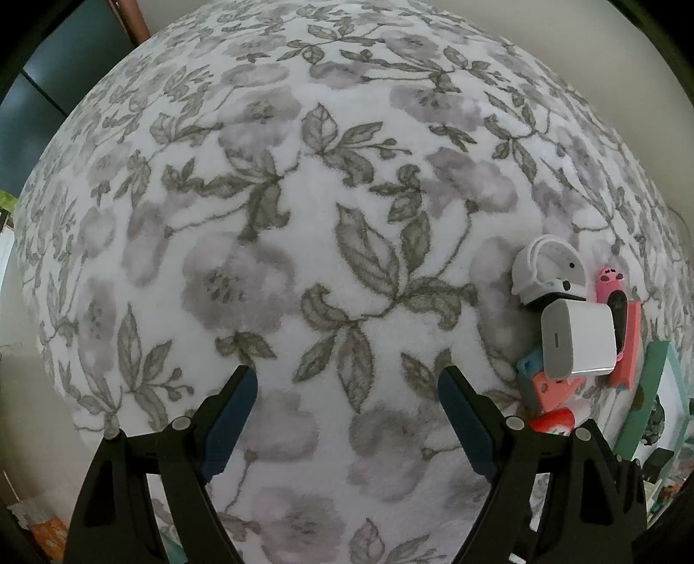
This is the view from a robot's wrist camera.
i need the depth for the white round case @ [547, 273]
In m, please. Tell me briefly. The depth is 0.141 m.
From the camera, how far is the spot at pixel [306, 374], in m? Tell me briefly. 0.132 m from the camera.
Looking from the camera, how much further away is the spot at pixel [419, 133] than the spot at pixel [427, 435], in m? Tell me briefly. 0.026 m farther.
